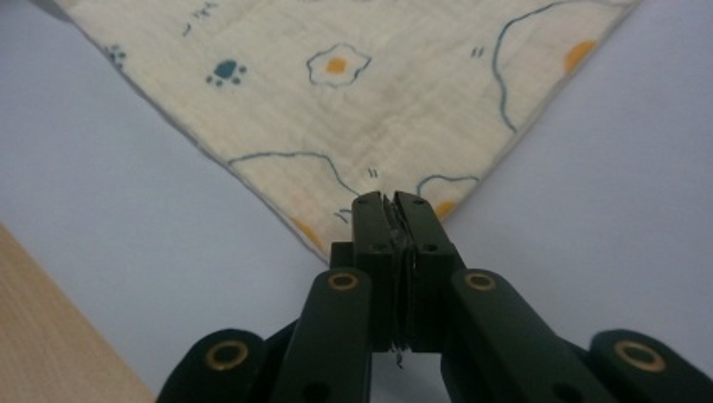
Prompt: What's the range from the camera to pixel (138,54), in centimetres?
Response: 17.3 cm

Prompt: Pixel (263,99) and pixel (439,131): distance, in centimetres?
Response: 7.3 cm

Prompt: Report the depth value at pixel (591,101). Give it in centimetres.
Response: 13.9 cm

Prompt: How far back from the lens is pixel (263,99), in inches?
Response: 6.0 in

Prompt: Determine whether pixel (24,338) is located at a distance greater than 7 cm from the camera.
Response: yes

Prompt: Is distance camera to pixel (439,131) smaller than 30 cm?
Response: yes

